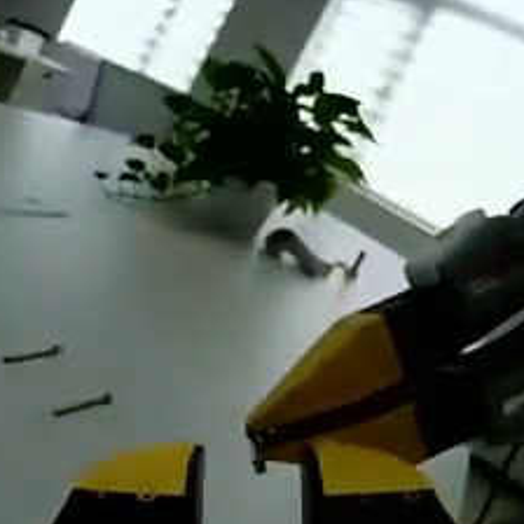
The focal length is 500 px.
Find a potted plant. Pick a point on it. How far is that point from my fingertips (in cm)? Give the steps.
Where the fingertips would meet: at (257, 461), depth ≈ 11.6 cm
Potted plant: at (249, 148), depth ≈ 92.8 cm
Forward = object depth - fingertip depth = 92.8 - 11.6 = 81.2 cm
Right of the fingertips ≈ 0.7 cm
Down from the fingertips ≈ -21.2 cm
Total distance = √(forward² + right² + down²) = √(81.2² + 0.7² + (-21.2)²) = 83.9 cm
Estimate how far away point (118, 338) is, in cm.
41.3
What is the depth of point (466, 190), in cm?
233.3
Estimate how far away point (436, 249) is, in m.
0.14
